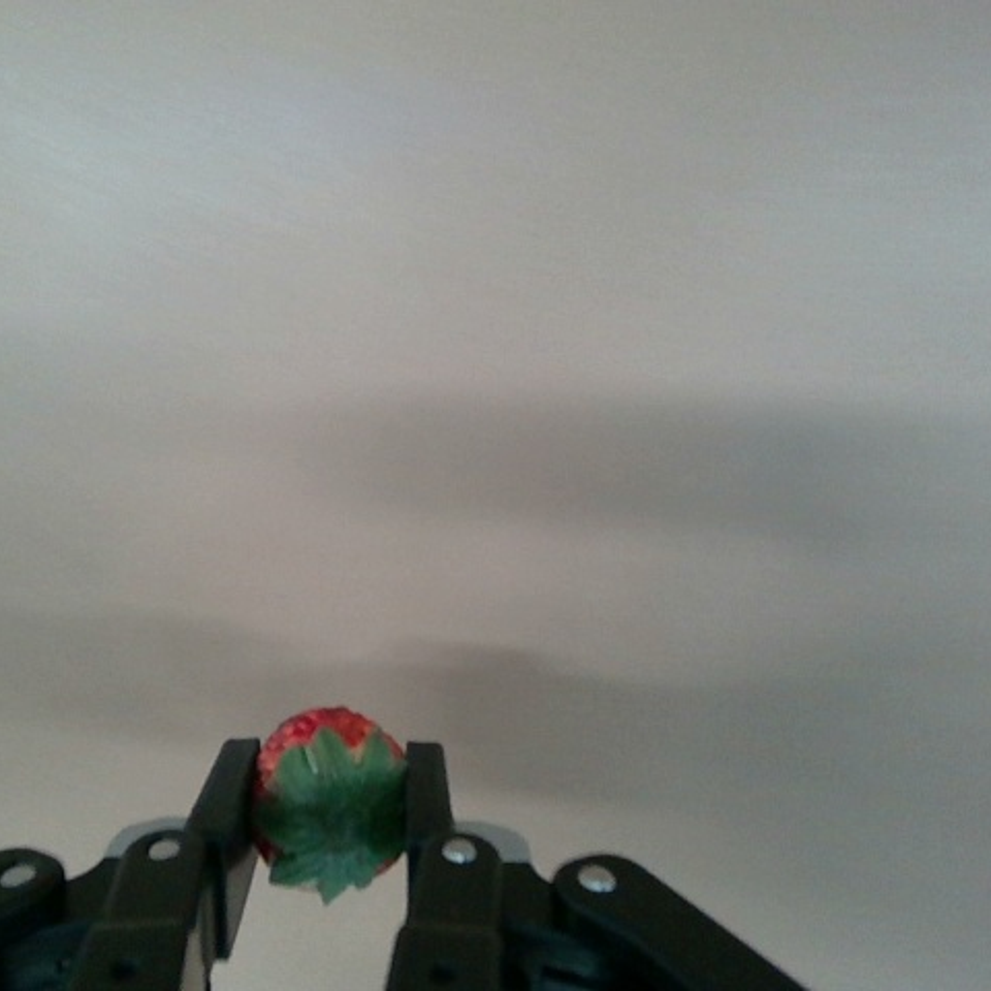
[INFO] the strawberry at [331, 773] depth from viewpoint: 0.14 m
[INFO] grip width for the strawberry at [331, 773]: 0.03 m
